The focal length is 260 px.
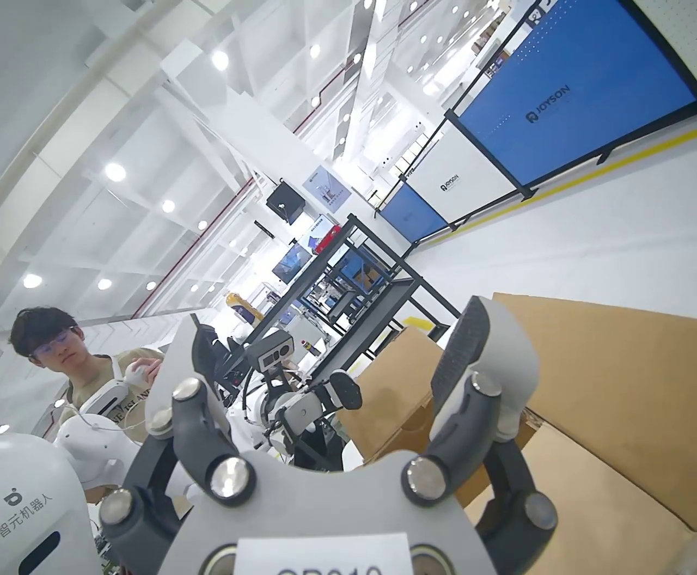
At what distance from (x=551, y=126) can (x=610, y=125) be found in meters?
0.39

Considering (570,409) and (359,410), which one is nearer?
(570,409)

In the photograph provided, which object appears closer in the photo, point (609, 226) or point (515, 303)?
point (515, 303)

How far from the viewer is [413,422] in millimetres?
411

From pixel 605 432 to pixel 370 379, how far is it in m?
0.35

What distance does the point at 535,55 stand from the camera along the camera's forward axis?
158.8 centimetres

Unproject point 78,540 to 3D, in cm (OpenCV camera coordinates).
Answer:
(-38.0, 35.9, 33.7)

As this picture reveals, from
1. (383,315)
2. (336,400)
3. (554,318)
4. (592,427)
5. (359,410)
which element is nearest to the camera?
(592,427)

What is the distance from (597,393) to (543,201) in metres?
2.71

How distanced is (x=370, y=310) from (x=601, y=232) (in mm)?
1402

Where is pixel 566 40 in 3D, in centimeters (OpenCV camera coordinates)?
(135.9, -152.8, 139.4)

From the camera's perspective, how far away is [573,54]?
1432mm

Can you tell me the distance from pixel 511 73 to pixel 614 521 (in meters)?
2.62

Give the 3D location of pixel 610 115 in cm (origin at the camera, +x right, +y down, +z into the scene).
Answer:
(178.7, -117.3, 156.4)

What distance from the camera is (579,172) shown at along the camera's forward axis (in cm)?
203.8

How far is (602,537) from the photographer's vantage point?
0.487 feet

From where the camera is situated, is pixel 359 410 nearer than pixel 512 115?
Yes

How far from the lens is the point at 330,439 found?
53.24 inches

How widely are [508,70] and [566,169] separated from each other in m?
0.96

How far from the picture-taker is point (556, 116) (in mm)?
1827

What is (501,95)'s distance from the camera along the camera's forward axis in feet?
6.49

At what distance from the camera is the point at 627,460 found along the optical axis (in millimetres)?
161

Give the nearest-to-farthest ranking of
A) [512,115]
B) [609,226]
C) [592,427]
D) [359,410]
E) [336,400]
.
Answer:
[592,427]
[336,400]
[359,410]
[609,226]
[512,115]
